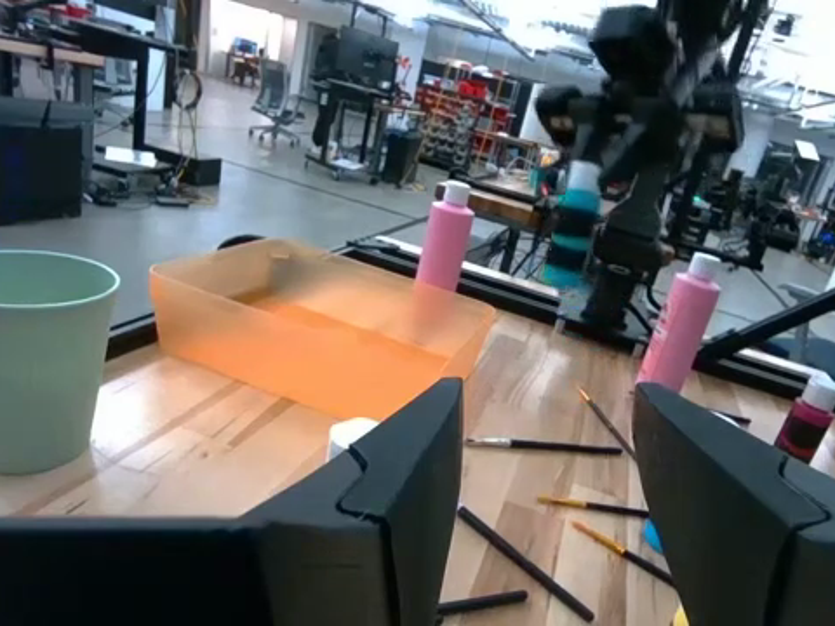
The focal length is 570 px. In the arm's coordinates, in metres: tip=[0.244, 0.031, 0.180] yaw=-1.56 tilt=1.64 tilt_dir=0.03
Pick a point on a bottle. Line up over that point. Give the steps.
Bottle: pixel (581, 181)
Where the gripper would land: below the picture
Gap right in the picture ≈ 0.043 m
Gap up in the picture ≈ 0.348 m
Picture right, in the arm's axes = (cos(yaw), sin(yaw)) = (cos(-1.56), sin(-1.56)) = (0.011, -1.000)
Picture up, in the arm's axes = (-sin(yaw), cos(yaw)) = (1.000, 0.011)
Move = gap right × picture right + gap up × picture up = 0.043 × (0.011, -1.000) + 0.348 × (1.000, 0.011) = (0.348, -0.039) m
Target = tip + move = (0.244, 0.031) + (0.348, -0.039) = (0.592, -0.008) m
Length of the move = √(0.348² + (-0.039)²) = 0.350 m
Lined up before the move (within 0.02 m)? 0.350 ≥ 0.02, so no
